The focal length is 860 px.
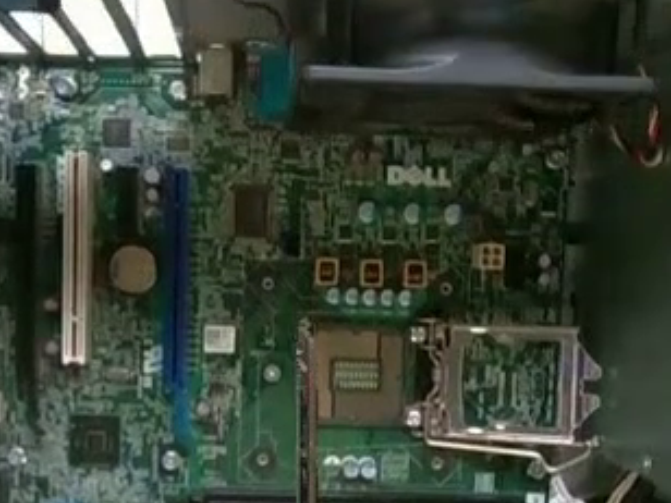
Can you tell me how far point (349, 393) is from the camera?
0.36 metres

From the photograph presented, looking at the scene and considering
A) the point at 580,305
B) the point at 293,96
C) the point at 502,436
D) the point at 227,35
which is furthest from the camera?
the point at 580,305

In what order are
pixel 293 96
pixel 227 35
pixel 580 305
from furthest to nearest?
pixel 580 305
pixel 227 35
pixel 293 96

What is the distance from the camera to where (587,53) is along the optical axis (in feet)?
0.77

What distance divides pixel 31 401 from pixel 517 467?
8.20 inches

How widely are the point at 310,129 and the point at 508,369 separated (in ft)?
0.46

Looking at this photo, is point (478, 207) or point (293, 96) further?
point (478, 207)

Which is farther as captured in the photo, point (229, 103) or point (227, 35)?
point (229, 103)

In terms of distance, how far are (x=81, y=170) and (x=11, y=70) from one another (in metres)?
0.05

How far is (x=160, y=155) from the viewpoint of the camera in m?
0.36

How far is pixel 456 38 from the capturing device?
22.8 cm

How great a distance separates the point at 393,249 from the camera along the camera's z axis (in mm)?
366

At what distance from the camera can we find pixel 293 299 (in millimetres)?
362

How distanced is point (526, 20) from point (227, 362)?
0.19 meters

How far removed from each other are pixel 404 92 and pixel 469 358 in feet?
0.51

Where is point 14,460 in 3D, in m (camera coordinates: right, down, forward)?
(-0.136, 0.088, 0.346)

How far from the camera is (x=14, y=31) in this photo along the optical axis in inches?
12.21

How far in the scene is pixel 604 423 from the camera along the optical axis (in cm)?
34.4

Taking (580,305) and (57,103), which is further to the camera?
(580,305)

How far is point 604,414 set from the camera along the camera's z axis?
345 millimetres

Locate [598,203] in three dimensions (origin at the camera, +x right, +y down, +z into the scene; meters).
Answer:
(0.106, -0.018, 0.369)

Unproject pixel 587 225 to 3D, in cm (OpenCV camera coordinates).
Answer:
(10.5, -1.0, 38.0)

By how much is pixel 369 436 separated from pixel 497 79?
0.18 m
